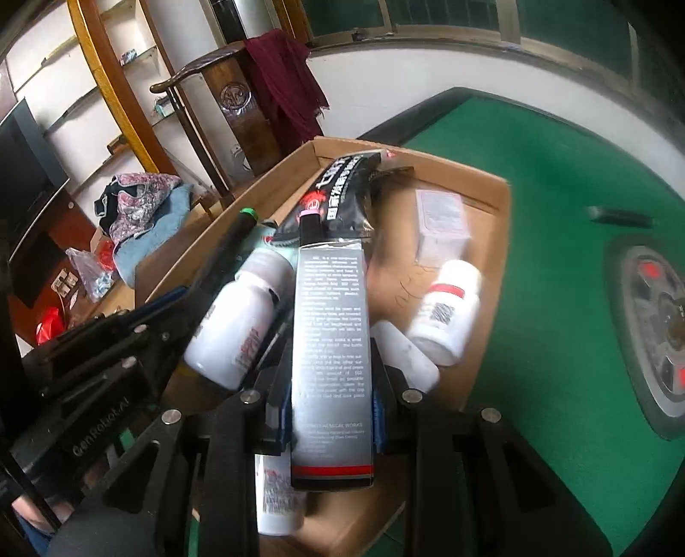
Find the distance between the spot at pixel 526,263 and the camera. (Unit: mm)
162 mm or so.
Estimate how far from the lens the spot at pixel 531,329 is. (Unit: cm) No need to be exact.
I'd say 13 cm.
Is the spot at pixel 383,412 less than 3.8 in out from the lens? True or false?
true
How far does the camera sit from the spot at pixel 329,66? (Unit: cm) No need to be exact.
It's about 112 cm away.
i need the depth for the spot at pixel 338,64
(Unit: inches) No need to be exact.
43 in.
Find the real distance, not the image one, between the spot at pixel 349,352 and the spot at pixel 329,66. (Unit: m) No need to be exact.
They're about 1.61 m apart.
